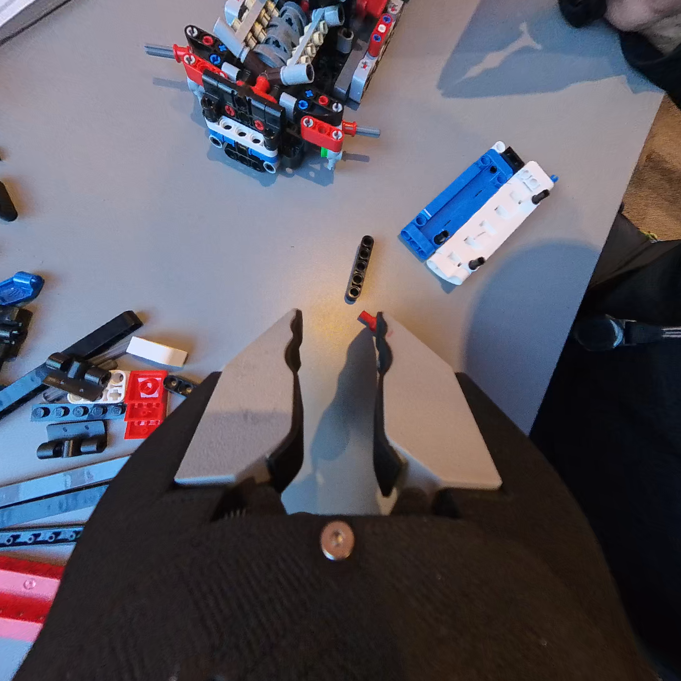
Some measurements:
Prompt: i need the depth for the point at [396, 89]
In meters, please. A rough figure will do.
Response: 0.19

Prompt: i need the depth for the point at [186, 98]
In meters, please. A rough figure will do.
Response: 0.17

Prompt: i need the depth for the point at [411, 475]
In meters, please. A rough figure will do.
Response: 0.07

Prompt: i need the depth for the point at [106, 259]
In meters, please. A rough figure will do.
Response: 0.15

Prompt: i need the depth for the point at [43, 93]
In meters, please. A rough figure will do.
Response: 0.15

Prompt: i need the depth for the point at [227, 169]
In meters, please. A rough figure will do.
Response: 0.17

